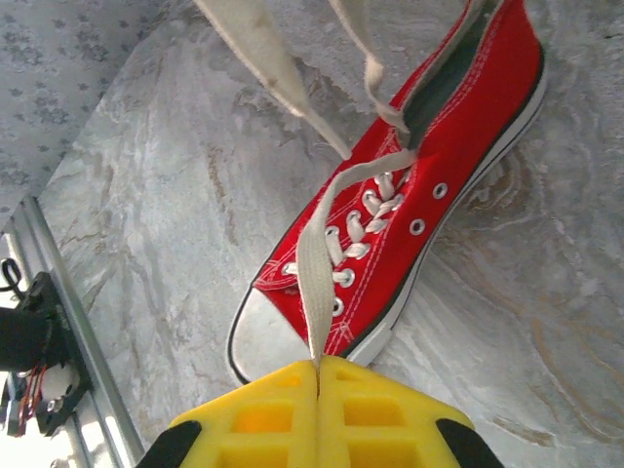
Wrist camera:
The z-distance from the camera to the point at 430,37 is 11 in.
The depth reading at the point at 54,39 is 21 in.
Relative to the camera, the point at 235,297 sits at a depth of 11 in.
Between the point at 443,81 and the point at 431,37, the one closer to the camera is the point at 443,81.
